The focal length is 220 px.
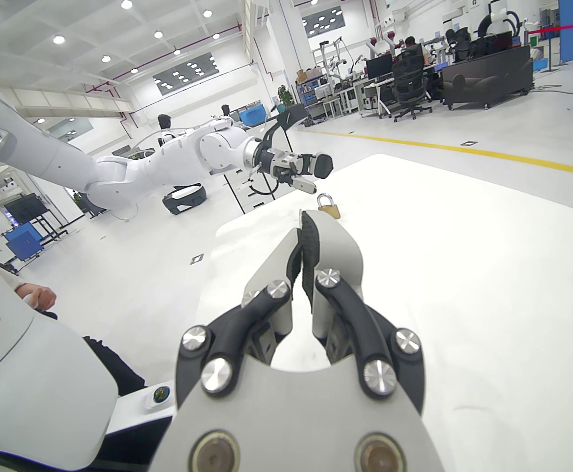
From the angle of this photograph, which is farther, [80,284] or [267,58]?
[267,58]

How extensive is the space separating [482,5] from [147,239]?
6320 millimetres

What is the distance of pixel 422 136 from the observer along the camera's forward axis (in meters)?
2.921

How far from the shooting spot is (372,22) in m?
5.623

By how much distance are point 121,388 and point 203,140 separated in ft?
3.673

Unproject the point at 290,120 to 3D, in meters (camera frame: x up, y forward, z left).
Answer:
(0.218, 0.401, -0.011)

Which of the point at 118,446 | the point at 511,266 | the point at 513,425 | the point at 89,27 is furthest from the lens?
the point at 89,27

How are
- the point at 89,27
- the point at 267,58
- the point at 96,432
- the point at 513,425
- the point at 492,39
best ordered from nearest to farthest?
the point at 513,425
the point at 96,432
the point at 492,39
the point at 89,27
the point at 267,58

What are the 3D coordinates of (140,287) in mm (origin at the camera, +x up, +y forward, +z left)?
(-581, 2496, 1650)

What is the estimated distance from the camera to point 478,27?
8.361 feet

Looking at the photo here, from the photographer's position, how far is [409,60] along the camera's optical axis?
3.753 meters

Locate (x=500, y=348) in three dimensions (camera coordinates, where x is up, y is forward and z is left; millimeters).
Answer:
(-105, 186, -197)

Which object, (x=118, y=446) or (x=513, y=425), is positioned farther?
(x=118, y=446)

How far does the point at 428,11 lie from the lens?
15.380 feet

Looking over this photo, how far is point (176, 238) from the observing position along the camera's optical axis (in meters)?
3.423

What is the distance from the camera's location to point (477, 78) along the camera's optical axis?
2853 mm

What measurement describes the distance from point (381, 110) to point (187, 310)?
5.629 metres

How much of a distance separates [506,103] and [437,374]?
452.0 cm

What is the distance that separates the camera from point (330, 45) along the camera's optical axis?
574.2cm

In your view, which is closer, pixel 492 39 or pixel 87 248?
pixel 492 39

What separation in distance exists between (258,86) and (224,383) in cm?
777.2

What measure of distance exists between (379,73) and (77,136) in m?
8.099

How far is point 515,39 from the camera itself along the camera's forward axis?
261.7 cm
